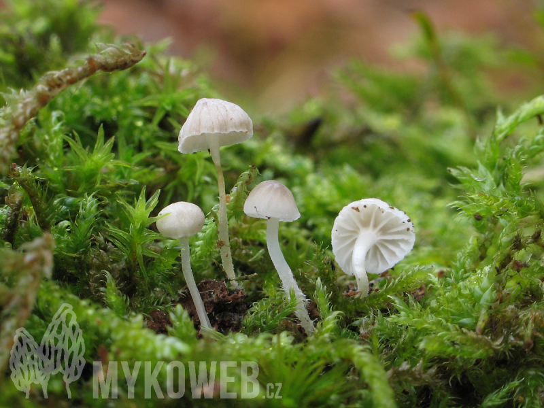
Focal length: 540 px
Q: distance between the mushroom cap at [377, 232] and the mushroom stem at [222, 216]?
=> around 0.8 in
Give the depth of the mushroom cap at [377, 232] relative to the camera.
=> around 2.9 in
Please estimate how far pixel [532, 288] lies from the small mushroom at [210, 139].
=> around 1.8 in
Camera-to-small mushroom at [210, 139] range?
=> around 2.9 in
